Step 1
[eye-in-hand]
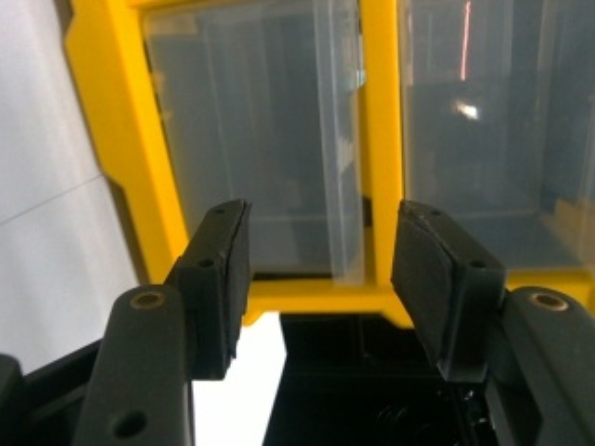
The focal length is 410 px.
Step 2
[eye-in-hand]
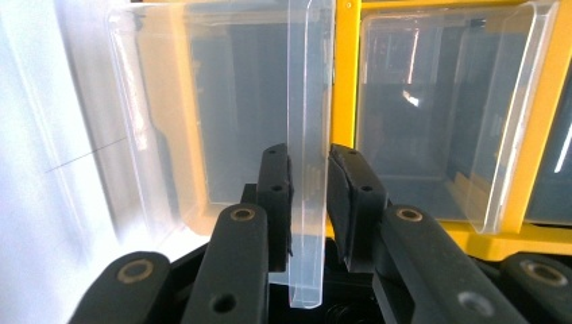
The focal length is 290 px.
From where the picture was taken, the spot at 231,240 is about 63 mm away.
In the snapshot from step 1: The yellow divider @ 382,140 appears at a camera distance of 149 mm.
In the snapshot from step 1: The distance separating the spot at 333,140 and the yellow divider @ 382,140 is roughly 18 mm.
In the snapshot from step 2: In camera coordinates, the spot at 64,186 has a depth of 124 mm.
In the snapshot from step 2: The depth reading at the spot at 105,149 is 146 mm.
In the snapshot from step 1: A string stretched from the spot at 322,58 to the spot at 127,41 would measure 71 mm.
